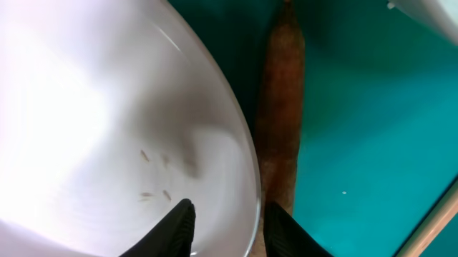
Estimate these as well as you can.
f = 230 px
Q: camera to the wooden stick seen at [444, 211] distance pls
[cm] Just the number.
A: 11.5
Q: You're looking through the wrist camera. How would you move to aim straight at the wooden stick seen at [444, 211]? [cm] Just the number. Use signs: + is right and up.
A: 10.8, -1.5
